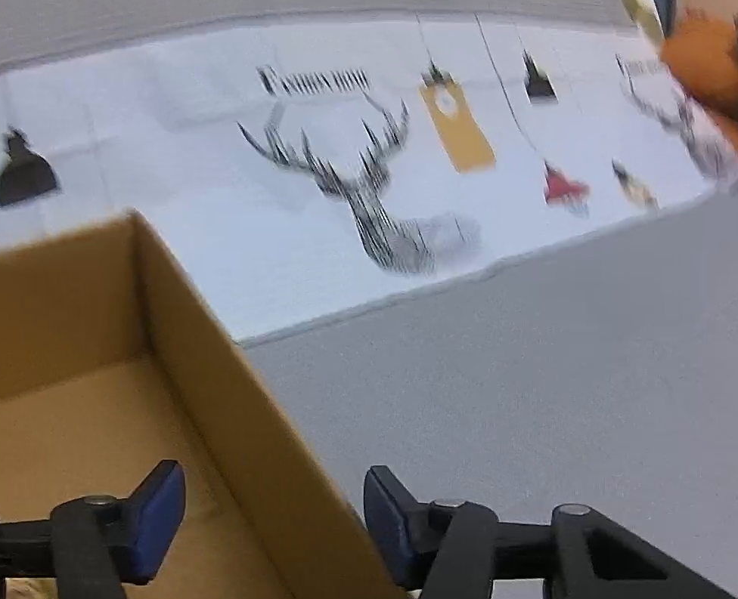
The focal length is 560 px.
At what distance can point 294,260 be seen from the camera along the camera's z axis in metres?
0.497

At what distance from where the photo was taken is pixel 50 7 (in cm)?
40.0

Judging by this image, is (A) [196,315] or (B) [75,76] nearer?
(A) [196,315]

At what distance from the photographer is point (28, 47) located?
1.301 feet

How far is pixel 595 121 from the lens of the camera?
2.402ft

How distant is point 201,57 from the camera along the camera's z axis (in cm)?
48.4

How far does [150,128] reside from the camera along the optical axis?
0.465 m

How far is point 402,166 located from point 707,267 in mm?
374

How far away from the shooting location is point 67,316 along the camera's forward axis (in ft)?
0.996

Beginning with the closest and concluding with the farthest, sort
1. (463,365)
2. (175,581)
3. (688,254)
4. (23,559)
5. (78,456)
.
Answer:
(23,559), (175,581), (78,456), (463,365), (688,254)

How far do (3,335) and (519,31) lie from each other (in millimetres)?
715

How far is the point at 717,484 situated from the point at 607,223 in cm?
36.6

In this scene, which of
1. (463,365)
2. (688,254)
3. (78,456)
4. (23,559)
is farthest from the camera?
(688,254)

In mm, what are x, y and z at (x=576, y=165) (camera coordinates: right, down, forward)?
(269, -173, 678)

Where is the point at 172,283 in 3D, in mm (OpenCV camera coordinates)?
(-97, -9, 270)

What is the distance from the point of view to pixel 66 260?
0.285 meters

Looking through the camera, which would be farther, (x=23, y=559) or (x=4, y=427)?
(x=4, y=427)

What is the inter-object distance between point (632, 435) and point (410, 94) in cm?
41.9

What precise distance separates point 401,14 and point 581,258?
338 mm

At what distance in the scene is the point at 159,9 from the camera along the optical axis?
17.99 inches

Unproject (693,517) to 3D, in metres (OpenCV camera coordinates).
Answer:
(0.222, 0.135, 0.311)

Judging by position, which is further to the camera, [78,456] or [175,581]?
[78,456]

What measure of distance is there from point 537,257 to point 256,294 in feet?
0.924
